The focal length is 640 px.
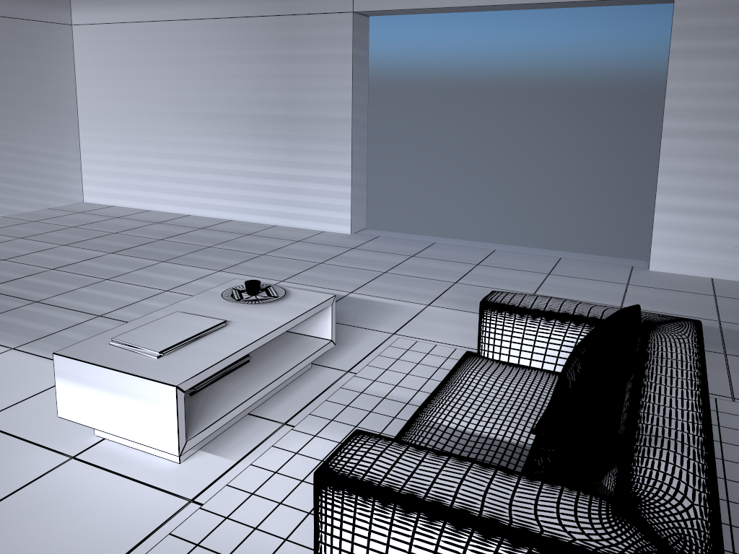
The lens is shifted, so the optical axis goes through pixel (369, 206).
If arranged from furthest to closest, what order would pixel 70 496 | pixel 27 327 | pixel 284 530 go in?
1. pixel 27 327
2. pixel 70 496
3. pixel 284 530

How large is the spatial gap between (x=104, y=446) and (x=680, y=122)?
4.68 m

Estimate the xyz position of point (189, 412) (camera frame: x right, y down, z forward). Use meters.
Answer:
(-0.74, 0.84, 2.60)

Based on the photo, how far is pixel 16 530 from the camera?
2107mm

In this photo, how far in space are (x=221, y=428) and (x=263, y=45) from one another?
4808 mm

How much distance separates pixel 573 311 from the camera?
8.77ft

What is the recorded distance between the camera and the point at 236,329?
9.39 feet

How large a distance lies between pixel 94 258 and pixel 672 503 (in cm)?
511

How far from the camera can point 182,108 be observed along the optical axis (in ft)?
24.0

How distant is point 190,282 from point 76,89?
4400mm

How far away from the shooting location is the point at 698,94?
16.5ft

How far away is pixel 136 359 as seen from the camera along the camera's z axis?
2.53m

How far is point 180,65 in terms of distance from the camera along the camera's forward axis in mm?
7220

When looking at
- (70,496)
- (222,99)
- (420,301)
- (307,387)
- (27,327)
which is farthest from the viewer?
(222,99)

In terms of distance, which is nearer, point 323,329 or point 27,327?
point 323,329

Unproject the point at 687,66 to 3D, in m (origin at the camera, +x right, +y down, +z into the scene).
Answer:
(2.51, -1.10, 5.03)

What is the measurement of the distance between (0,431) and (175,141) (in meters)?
5.06

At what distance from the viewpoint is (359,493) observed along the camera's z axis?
1.48m

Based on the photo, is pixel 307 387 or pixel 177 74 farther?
pixel 177 74

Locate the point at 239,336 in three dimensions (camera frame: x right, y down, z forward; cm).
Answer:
(-57, 57, 278)

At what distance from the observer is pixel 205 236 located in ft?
21.0

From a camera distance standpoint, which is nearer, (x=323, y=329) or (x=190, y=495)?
(x=190, y=495)

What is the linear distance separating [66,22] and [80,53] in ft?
1.26
